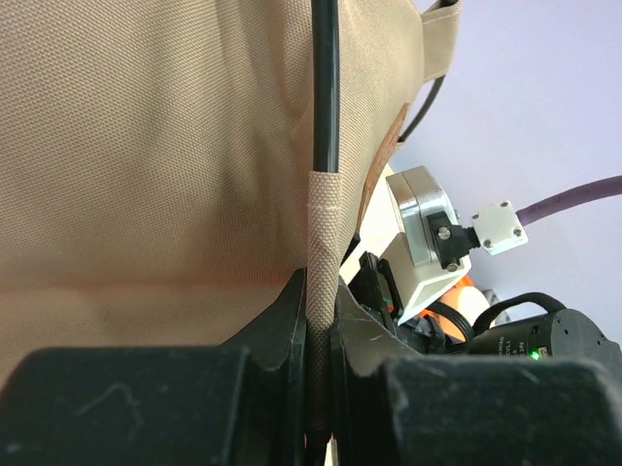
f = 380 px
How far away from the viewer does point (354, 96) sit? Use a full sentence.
From the lens, point (354, 96) is about 13cm away.
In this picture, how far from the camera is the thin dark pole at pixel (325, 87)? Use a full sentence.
From where the picture was taken, the thin dark pole at pixel (325, 87) is about 10cm away.
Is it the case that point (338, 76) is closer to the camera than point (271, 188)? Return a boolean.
true
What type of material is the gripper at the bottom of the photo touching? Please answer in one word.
Fabric
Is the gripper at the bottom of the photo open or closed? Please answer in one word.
Closed
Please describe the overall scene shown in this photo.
A large expanse of beige woven material fills much of the view, with a dark rod running down the centre and dark gripper fingers at the bottom edge. On the right, there is a white and grey device with a purple cable, along with black equipment bearing a small green light. A plain, pale surface is visible behind them.
